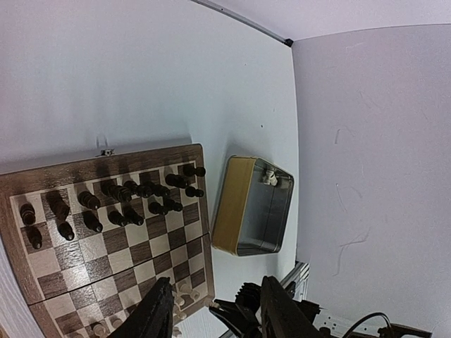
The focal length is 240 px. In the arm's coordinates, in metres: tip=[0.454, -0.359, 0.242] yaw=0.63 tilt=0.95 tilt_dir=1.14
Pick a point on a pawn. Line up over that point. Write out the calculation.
Pawn: pixel (116, 218)
Spot straight below the gripper: (71, 210)
Gap right in the picture ≈ 0.047 m
Gap up in the picture ≈ -0.012 m
Picture right, in the arm's axes = (cos(yaw), sin(yaw)) = (cos(0.63), sin(0.63)) = (0.808, 0.589)
Picture up, in the arm's axes = (-sin(yaw), cos(yaw)) = (-0.589, 0.808)
Move = gap right × picture right + gap up × picture up = 0.047 × (0.808, 0.589) + (-0.012) × (-0.589, 0.808) = (0.045, 0.018) m
New position = tip + move = (0.454, -0.359) + (0.045, 0.018) = (0.499, -0.341) m
Distance to move = √(0.045² + 0.018²) = 0.048 m
Lined up already (within 0.02 m)? 0.048 ≥ 0.02, so no
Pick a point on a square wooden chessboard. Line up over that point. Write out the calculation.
Square wooden chessboard: pixel (87, 281)
Spot straight below the gripper: (71, 210)
Gap right in the picture ≈ 0.007 m
Gap up in the picture ≈ -0.089 m
Picture right, in the arm's axes = (cos(yaw), sin(yaw)) = (cos(0.63), sin(0.63)) = (0.808, 0.589)
Picture up, in the arm's axes = (-sin(yaw), cos(yaw)) = (-0.589, 0.808)
Move = gap right × picture right + gap up × picture up = 0.007 × (0.808, 0.589) + (-0.089) × (-0.589, 0.808) = (0.058, -0.068) m
New position = tip + move = (0.454, -0.359) + (0.058, -0.068) = (0.512, -0.427) m
Distance to move = √(0.058² + (-0.068)²) = 0.089 m
Lined up already (within 0.02 m)? 0.089 ≥ 0.02, so no
